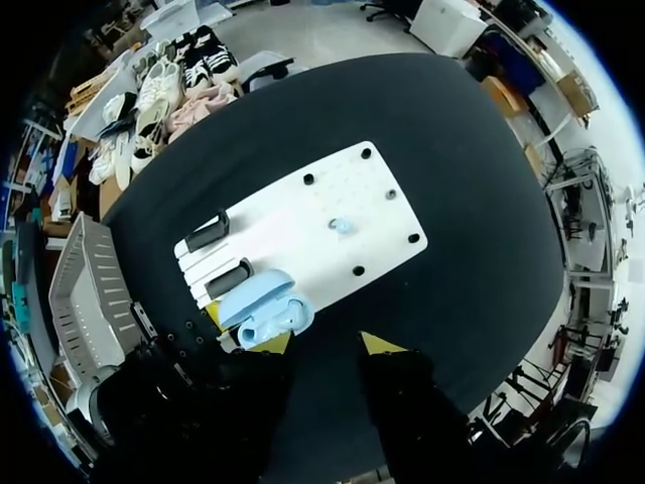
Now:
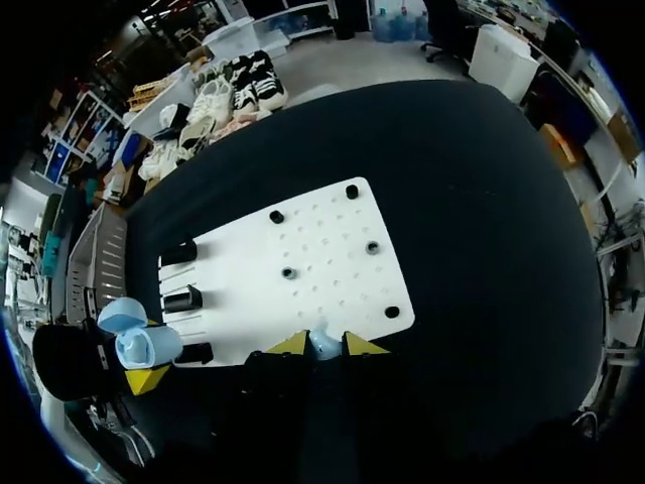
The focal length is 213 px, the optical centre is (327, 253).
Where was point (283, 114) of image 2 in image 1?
[276, 86]
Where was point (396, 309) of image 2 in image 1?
[416, 235]
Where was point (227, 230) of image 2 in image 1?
[257, 198]
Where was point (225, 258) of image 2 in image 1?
[264, 224]
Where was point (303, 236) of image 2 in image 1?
[335, 192]
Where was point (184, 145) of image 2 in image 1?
[142, 133]
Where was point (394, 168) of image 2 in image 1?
[389, 133]
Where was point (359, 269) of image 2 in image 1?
[384, 211]
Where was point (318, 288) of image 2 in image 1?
[358, 230]
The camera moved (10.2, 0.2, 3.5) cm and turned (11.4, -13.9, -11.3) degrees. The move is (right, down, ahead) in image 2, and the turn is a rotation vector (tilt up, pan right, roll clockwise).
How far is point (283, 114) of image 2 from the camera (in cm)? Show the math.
In image 1: (276, 86)
Lens distortion: too large to triangulate
Estimated depth ≈ 26.8 cm
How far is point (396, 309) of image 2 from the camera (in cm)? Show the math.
In image 1: (416, 235)
Lens distortion: too large to triangulate
Estimated depth ≈ 17.1 cm
